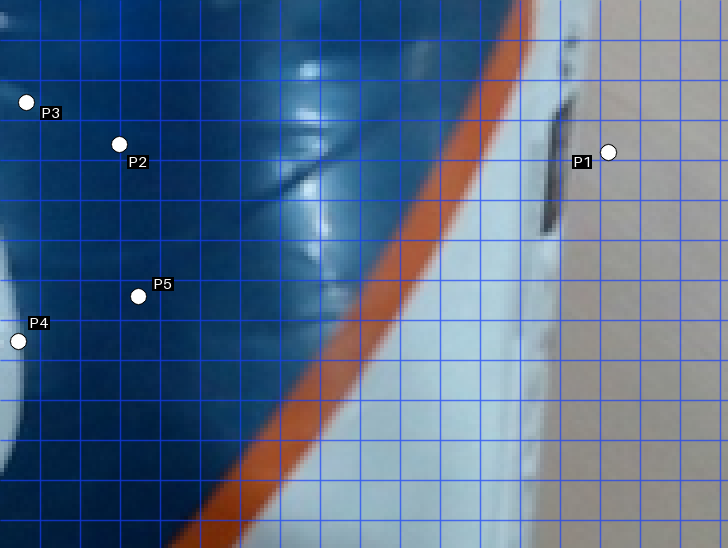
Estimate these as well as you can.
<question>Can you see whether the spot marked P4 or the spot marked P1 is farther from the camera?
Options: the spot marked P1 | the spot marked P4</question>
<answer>the spot marked P1</answer>
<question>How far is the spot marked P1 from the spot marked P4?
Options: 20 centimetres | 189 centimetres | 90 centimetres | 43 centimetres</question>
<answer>20 centimetres</answer>
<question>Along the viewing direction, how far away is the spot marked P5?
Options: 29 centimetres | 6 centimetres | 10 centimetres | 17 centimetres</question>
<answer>10 centimetres</answer>
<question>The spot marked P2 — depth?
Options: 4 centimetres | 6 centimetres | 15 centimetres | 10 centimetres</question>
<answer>10 centimetres</answer>
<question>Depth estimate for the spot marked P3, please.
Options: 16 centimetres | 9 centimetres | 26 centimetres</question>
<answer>9 centimetres</answer>
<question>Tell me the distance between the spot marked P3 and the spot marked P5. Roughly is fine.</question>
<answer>2 centimetres.</answer>
